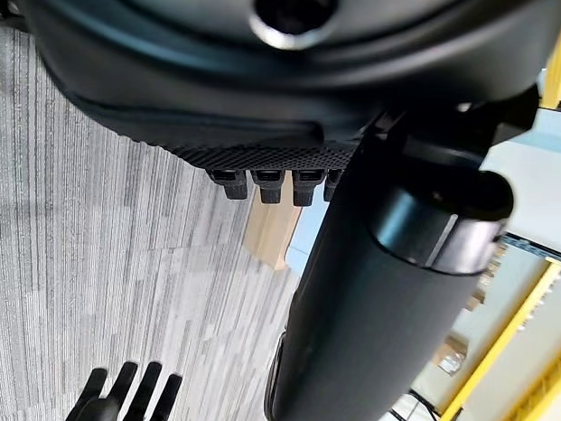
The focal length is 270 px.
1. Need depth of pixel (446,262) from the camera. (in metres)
0.048m
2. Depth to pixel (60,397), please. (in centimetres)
84.9cm
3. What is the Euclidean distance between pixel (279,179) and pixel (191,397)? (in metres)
1.695m
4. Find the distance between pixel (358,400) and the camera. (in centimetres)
6.5cm
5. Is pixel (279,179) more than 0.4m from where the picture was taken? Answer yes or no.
No
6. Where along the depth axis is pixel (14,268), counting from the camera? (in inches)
25.0in
